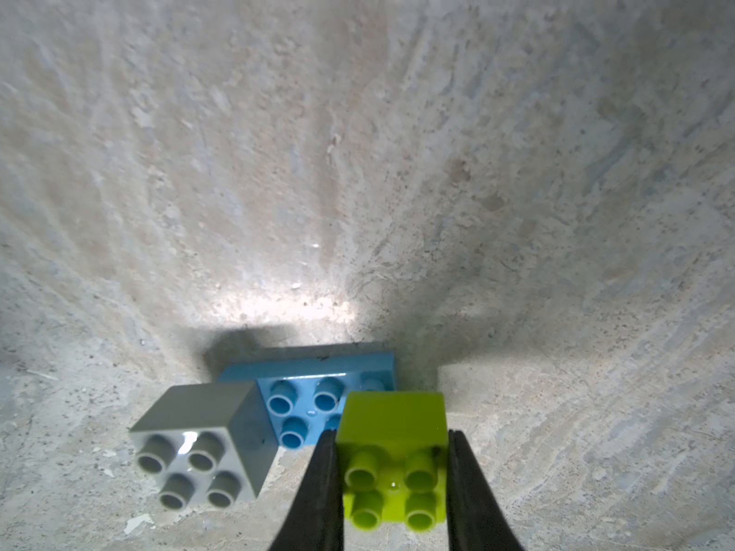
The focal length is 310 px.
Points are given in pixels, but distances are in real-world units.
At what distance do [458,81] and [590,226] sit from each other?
57 mm

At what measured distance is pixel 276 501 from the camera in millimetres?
153

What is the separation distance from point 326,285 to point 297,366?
30 millimetres

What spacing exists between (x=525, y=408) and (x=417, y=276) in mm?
69

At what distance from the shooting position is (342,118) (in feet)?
0.285

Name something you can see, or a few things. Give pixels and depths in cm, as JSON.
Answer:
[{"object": "lime brick", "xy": [392, 414], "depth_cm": 9.0}, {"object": "grey brick", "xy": [198, 452], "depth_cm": 9.3}, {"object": "light blue oblong brick", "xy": [313, 381], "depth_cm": 10.9}]

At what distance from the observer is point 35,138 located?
3.95 inches

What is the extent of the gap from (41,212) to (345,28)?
0.109 metres

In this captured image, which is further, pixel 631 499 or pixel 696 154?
pixel 631 499

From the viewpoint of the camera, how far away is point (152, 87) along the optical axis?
9.1 centimetres

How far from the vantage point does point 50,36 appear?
0.089 meters

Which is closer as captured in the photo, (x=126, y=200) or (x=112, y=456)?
(x=126, y=200)

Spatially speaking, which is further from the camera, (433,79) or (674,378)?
(674,378)

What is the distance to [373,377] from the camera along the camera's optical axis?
107mm

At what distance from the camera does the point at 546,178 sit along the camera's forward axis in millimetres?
85

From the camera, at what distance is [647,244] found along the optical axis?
0.290ft

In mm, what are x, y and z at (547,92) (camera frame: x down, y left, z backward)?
(-46, -48, -77)

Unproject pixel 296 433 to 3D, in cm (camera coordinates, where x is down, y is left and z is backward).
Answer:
(5.1, 2.4, -11.1)
